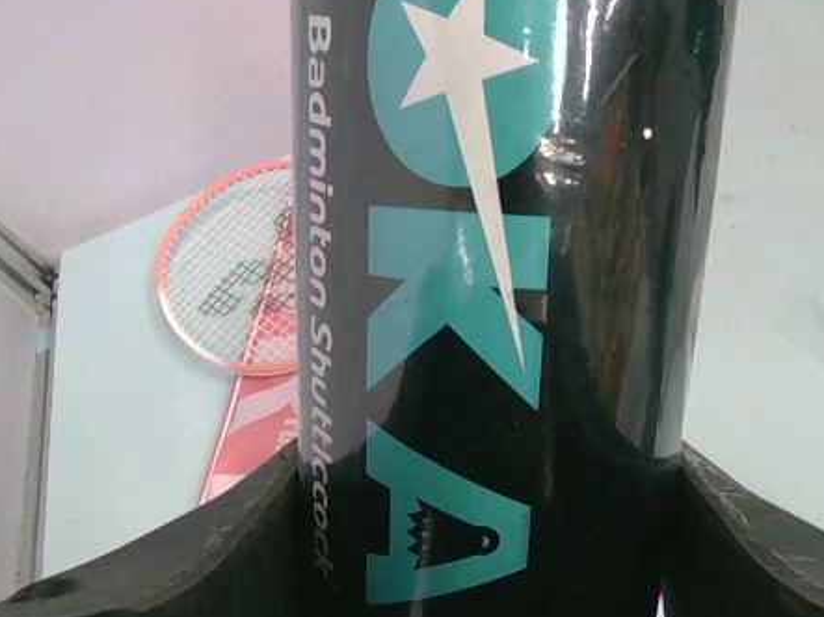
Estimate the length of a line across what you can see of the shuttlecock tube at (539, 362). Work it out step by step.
Physical span ~ 5.8 cm
Endpoints: (300, 362), (689, 362)
Apparent span = 689 - 300 = 389 px
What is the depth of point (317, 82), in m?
0.094
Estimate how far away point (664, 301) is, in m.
0.101
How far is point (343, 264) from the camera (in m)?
0.097
